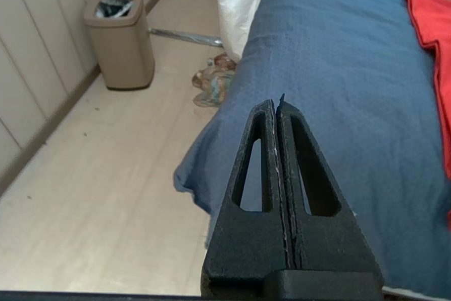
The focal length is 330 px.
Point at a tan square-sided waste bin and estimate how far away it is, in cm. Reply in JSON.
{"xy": [118, 33], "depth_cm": 99.7}
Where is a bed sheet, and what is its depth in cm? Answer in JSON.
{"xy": [334, 53], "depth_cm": 39.7}
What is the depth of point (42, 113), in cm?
96.0
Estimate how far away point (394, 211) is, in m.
0.348
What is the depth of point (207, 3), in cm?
153.2
